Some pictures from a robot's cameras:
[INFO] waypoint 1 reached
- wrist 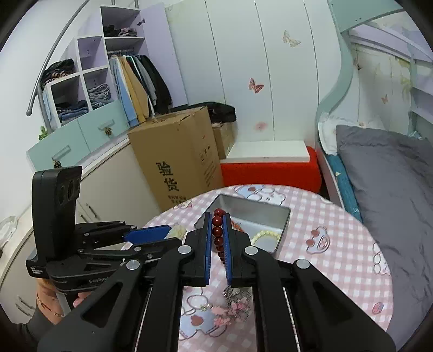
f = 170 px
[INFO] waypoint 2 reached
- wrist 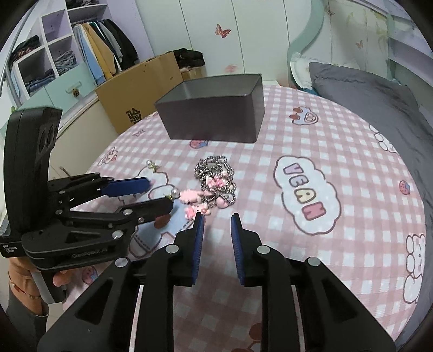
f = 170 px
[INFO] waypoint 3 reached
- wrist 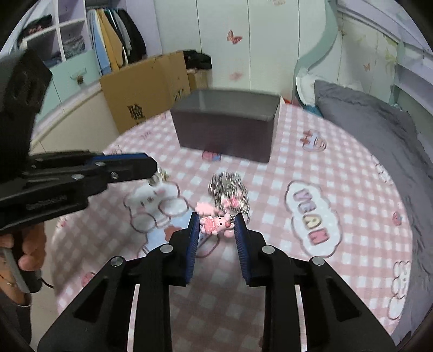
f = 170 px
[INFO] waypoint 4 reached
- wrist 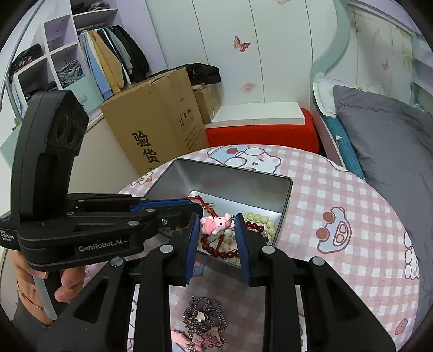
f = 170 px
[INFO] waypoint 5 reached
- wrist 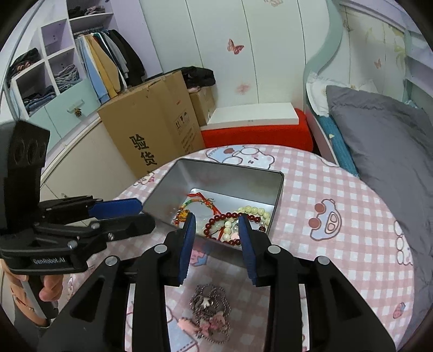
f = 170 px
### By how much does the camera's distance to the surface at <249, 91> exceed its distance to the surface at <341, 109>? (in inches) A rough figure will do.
19

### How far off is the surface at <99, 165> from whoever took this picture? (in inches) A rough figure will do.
32

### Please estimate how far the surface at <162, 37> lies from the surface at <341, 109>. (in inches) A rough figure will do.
53

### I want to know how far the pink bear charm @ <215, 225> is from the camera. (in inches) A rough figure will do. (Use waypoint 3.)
5

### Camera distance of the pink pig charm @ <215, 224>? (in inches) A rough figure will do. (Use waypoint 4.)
5

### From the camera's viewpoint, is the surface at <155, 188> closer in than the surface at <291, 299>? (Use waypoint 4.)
No

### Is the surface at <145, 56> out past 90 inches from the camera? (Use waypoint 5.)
No

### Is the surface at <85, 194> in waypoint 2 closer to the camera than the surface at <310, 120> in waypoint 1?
Yes

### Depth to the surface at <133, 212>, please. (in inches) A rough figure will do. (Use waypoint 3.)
7

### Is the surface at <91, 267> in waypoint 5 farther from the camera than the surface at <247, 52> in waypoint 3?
No

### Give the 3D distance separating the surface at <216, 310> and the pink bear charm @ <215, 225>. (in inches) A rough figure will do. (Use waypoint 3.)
3

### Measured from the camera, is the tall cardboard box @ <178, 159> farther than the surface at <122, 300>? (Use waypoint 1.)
Yes

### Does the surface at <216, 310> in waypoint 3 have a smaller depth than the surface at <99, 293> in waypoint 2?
No

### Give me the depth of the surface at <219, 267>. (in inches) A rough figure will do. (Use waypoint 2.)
5

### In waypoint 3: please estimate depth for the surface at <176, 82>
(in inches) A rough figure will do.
32

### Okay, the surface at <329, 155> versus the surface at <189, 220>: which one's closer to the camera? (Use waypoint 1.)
surface at <189, 220>

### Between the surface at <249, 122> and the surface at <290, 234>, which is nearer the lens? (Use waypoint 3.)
surface at <290, 234>

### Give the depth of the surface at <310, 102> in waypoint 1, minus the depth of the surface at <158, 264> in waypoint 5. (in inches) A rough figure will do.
40

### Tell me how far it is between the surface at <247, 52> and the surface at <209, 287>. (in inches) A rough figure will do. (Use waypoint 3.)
56

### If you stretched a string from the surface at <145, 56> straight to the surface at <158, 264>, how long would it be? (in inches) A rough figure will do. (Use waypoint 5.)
57

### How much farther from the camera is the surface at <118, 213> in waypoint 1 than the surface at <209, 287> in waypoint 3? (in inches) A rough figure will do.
31

